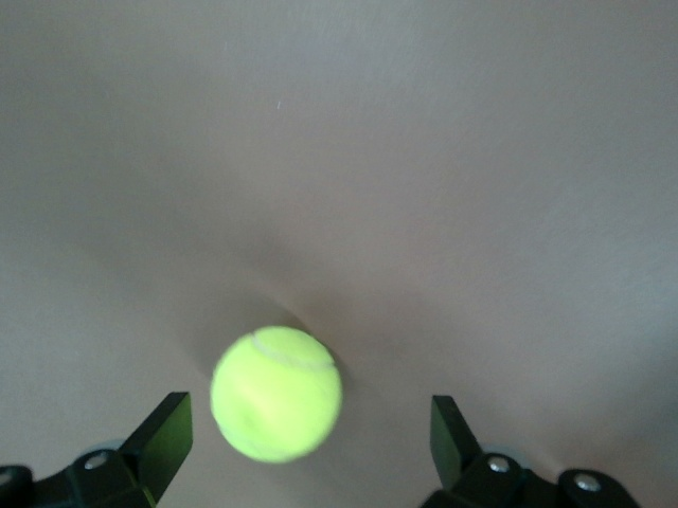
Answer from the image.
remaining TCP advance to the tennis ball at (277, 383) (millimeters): 25
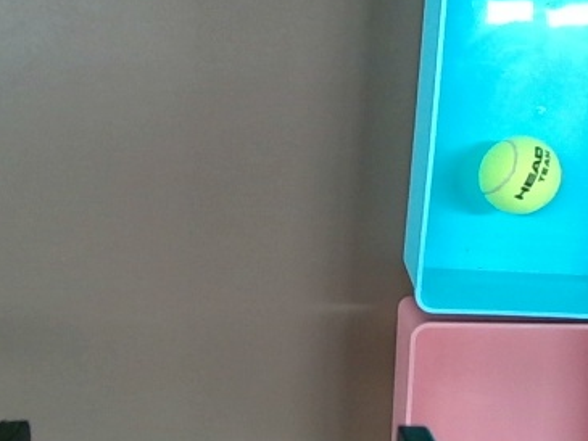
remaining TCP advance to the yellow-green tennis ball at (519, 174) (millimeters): 348
